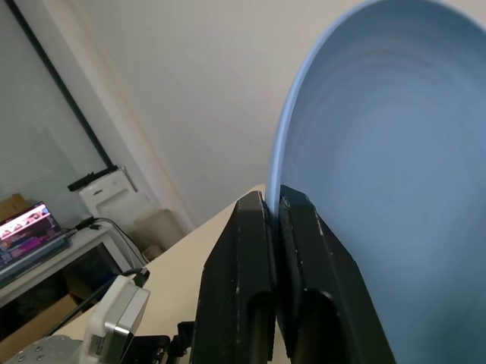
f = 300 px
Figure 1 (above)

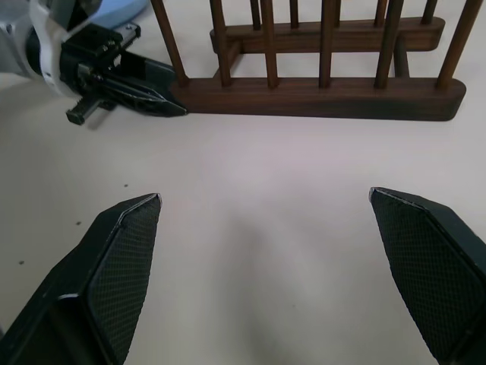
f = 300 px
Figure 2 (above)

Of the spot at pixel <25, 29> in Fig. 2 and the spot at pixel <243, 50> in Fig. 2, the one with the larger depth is the spot at pixel <243, 50> in Fig. 2.
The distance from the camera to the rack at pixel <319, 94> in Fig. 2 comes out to 21.2 cm.
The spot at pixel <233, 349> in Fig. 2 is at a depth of 13.1 cm.
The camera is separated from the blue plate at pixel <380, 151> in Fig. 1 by 13.4 cm.
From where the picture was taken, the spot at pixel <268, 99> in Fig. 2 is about 22.5 cm away.
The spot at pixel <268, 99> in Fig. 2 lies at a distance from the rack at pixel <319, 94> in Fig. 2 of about 3.7 cm.
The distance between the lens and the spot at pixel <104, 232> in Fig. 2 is 6.8 cm.
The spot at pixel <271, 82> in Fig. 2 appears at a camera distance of 22.4 cm.
